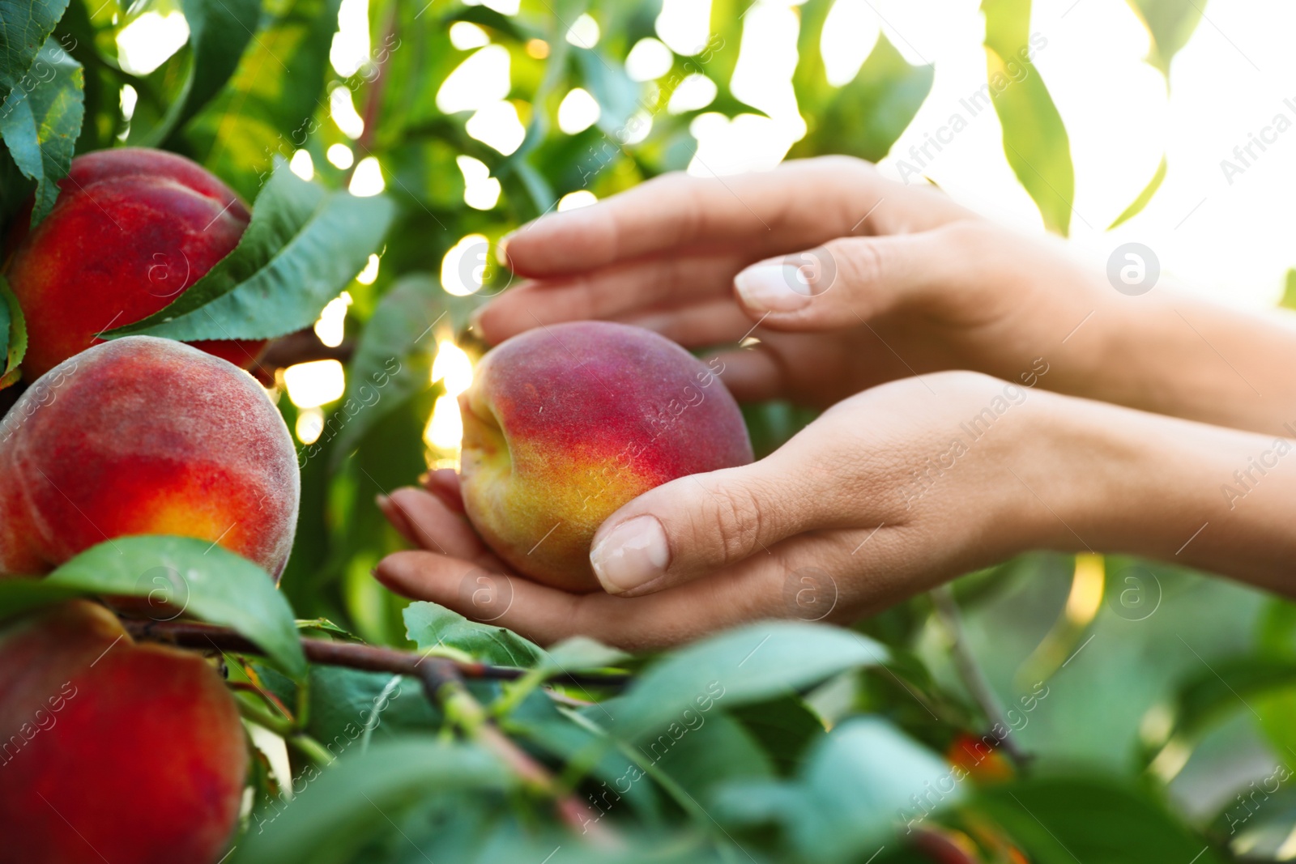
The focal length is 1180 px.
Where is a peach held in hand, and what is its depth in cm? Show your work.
Position in the image: (583, 438)
Edge pixels: (466, 511), (705, 365)
Size in pixels = √((705 - 466)² + (511 - 365)²) = 280 px
Real size ≈ 7.3 cm
Distance from the camera = focal length · real size / size in pixels = 1180 · 7.3 / 280 = 30.8 cm
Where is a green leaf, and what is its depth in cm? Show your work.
Position in the image: (278, 267)
Edge pixels: (107, 337), (384, 197)
Size in pixels = √((384 - 107)² + (337 - 197)²) = 310 px
Real size ≈ 7.4 cm
Distance from the camera = focal length · real size / size in pixels = 1180 · 7.4 / 310 = 28.2 cm
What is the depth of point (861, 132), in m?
0.445
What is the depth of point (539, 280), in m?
0.404
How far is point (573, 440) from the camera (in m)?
0.299
